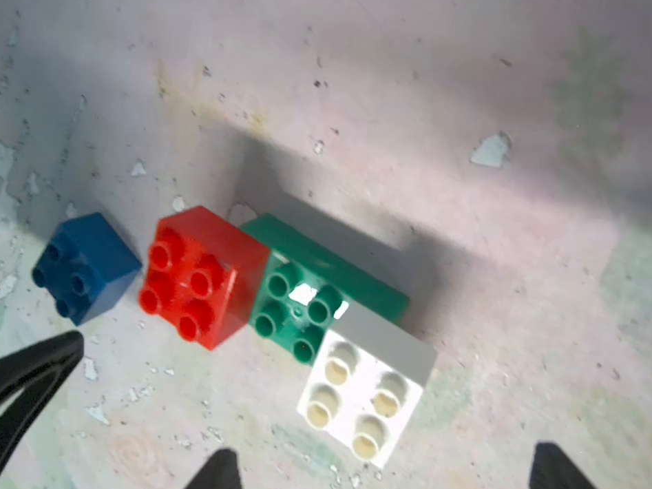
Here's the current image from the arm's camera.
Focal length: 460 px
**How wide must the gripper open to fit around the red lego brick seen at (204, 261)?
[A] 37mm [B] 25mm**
[A] 37mm

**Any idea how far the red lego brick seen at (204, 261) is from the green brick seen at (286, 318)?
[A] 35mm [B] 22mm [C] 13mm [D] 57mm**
[A] 35mm

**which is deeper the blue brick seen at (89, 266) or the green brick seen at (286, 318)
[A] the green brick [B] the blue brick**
[B] the blue brick

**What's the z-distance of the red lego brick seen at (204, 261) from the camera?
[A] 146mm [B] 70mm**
[A] 146mm

